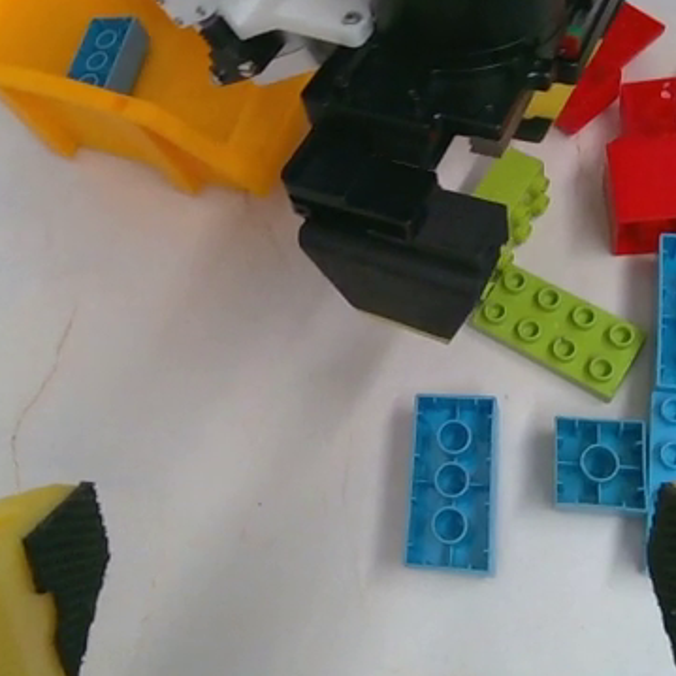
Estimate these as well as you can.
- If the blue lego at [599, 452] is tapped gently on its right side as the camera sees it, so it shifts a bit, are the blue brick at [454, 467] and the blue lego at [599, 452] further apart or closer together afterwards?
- Closer together
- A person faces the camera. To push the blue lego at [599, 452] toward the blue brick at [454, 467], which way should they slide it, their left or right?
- Right
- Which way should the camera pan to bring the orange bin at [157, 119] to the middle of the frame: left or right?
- Left
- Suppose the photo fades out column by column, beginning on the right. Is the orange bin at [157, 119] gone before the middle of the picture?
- No
